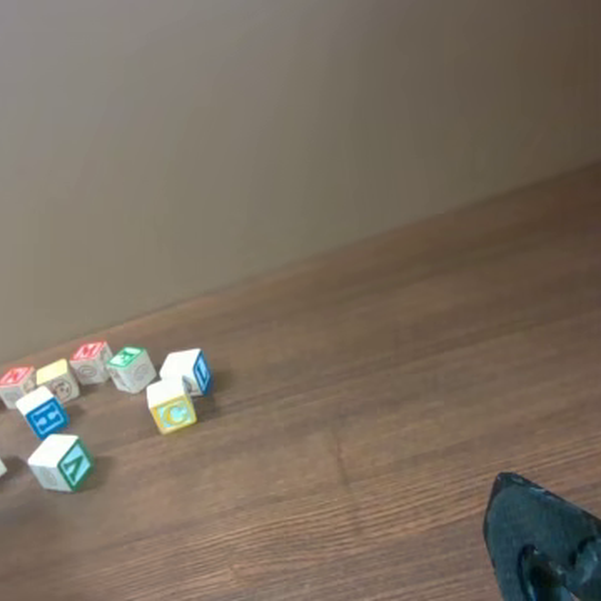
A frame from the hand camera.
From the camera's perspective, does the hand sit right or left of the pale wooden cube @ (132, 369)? right
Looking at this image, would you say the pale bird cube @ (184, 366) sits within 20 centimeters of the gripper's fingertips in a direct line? no
